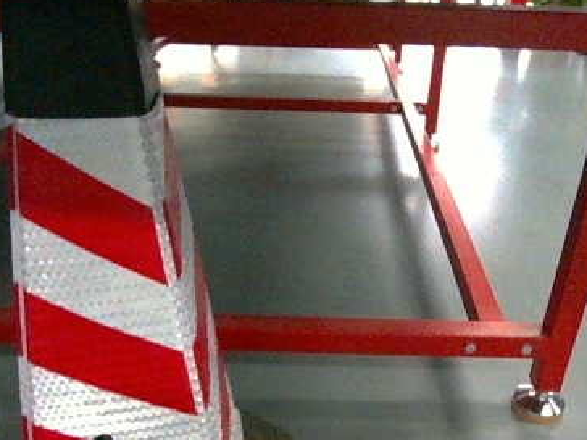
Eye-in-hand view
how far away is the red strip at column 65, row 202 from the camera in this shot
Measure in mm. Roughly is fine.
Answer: 499 millimeters
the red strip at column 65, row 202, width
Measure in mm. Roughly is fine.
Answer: 54 millimeters
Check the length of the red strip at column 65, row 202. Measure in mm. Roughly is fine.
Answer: 123 millimeters
